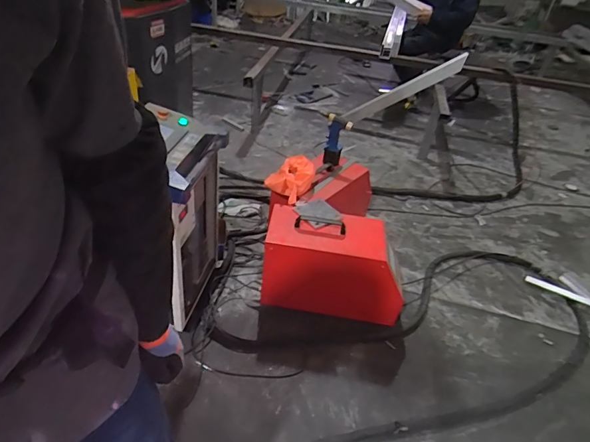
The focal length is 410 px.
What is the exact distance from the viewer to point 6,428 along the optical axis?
1.172 feet

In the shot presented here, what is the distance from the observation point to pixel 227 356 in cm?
144.2

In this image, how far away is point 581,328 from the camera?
1.747m

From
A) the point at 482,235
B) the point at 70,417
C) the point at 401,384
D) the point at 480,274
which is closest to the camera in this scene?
the point at 70,417

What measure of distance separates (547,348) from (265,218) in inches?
50.99

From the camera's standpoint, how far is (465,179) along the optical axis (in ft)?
8.444

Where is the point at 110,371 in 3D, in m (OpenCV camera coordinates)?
(-0.210, 0.171, 0.449)

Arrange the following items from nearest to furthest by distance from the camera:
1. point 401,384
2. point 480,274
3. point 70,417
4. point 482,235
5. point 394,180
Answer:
point 70,417 < point 401,384 < point 480,274 < point 482,235 < point 394,180

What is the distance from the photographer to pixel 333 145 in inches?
71.30

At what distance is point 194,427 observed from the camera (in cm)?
120.2

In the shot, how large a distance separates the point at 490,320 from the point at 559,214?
3.483ft

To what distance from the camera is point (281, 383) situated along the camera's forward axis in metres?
1.393

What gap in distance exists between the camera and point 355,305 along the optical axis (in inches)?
61.71

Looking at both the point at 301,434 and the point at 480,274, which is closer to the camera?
the point at 301,434

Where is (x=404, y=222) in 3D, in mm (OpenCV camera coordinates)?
(565, 8, 2147)

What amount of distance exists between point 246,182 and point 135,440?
5.758 feet

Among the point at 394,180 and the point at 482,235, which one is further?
the point at 394,180

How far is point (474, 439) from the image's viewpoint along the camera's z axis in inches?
52.16

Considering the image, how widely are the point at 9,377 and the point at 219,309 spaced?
4.097 ft

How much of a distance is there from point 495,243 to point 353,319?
3.201 ft

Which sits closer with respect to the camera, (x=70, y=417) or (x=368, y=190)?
(x=70, y=417)

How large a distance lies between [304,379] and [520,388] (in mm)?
780

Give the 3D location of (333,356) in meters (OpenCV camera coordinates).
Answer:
(0.136, 0.490, 1.474)
